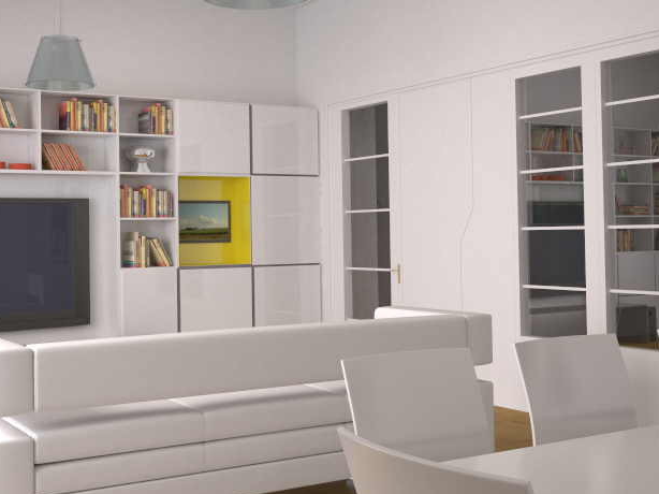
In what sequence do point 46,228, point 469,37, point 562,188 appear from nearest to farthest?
1. point 562,188
2. point 469,37
3. point 46,228

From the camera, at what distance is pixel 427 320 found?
15.8 ft

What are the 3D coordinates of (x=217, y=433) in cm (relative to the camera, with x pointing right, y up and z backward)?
(-49, -81, -416)

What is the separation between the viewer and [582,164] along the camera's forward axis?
6.47 metres

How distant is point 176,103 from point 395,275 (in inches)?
94.6

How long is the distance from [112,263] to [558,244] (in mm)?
3677

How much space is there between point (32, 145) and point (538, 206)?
403 centimetres

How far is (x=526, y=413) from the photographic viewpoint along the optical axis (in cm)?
682

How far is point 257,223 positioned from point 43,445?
5027mm

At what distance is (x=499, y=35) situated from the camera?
701 centimetres

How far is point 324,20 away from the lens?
890 cm

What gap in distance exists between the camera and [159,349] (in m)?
4.00

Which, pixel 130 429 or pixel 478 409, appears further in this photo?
pixel 130 429

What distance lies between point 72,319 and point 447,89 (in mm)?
3613

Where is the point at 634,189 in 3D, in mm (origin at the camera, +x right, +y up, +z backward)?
(1919, 365, -6130)

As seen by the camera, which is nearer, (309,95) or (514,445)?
(514,445)

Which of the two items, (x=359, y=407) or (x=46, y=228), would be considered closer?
(x=359, y=407)

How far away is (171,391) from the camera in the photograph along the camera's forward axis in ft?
13.2

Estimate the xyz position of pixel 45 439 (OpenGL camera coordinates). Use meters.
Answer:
(-1.13, -0.76, -3.74)

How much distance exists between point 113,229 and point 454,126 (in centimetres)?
296

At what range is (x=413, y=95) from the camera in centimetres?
784

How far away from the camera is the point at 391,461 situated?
1.58 meters

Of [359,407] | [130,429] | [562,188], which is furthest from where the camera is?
[562,188]
